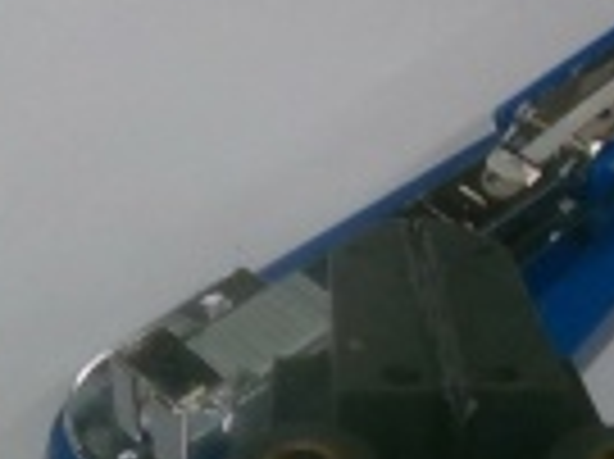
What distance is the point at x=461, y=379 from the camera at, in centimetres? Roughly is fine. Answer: Looks like 7 centimetres.
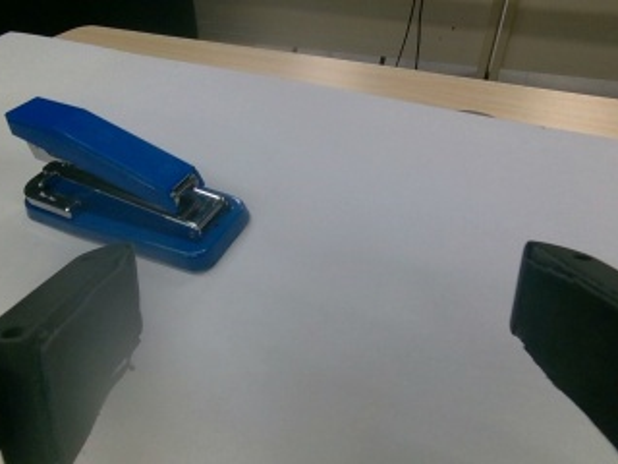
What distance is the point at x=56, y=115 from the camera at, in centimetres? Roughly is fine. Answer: Looks like 21 centimetres.
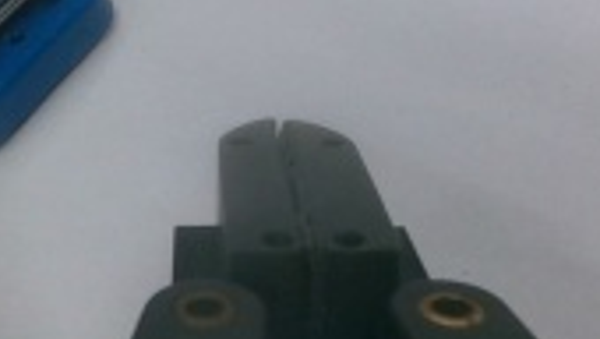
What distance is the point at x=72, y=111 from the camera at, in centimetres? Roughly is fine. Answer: Looks like 15 centimetres.
